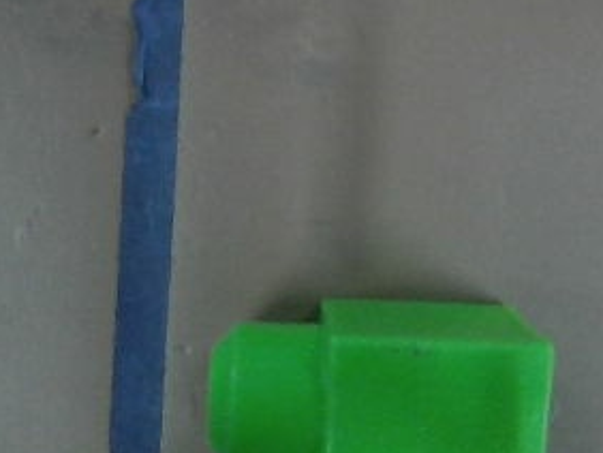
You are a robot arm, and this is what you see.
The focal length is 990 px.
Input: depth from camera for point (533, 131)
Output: 19.6 cm
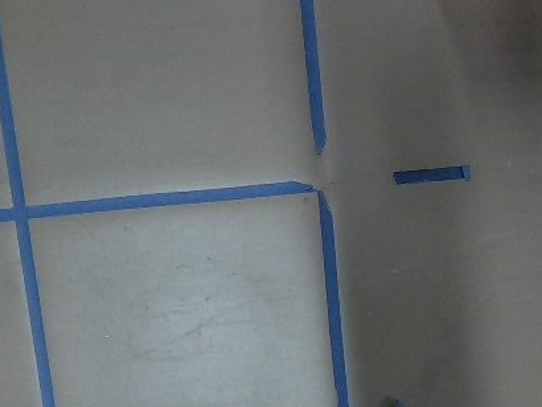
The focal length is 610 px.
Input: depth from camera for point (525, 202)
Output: 47.6 cm
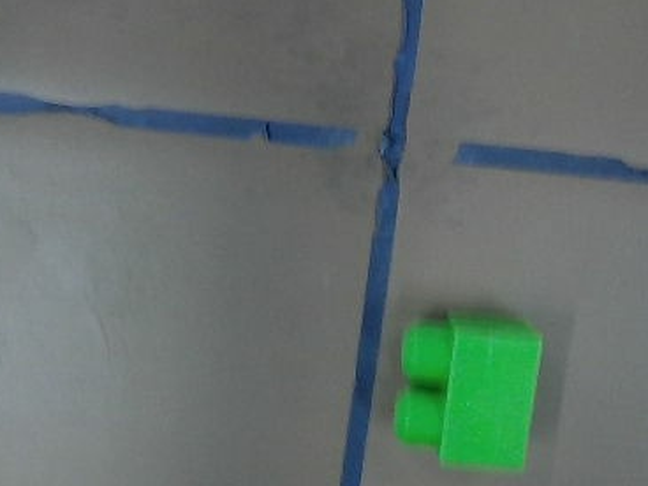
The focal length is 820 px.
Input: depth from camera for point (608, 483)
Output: 39.9 cm
